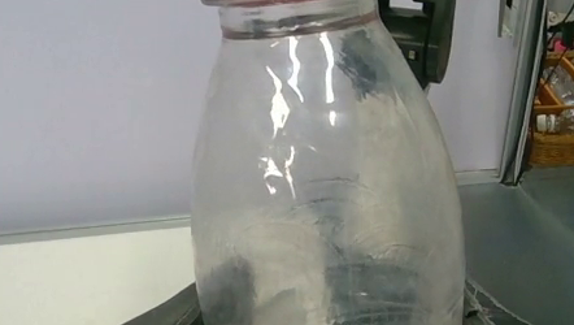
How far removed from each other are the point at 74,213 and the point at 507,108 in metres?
0.74

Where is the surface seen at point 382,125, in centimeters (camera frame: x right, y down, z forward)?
(1.6, -0.6, 9.2)

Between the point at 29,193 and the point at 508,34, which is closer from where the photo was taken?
the point at 508,34

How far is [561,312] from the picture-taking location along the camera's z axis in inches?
27.19

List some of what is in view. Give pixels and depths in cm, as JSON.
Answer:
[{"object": "roughly upright red-label bottle", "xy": [329, 282], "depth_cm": 9.3}]

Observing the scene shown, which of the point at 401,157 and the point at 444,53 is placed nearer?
the point at 401,157

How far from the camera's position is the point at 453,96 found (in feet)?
2.93

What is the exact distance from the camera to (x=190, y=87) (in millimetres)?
866

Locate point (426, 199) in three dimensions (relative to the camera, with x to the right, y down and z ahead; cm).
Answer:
(2.5, 0.6, 9.6)

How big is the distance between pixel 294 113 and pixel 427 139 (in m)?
0.03

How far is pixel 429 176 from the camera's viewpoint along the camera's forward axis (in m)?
0.10

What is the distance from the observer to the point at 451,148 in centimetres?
94.4

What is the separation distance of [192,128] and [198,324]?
0.81 m

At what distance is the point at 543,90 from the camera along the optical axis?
3.524 feet

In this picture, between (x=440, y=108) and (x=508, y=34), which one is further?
(x=440, y=108)

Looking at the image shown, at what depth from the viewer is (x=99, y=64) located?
0.85m

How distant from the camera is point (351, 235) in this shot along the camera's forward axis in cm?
9.2

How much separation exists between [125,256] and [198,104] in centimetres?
25.4
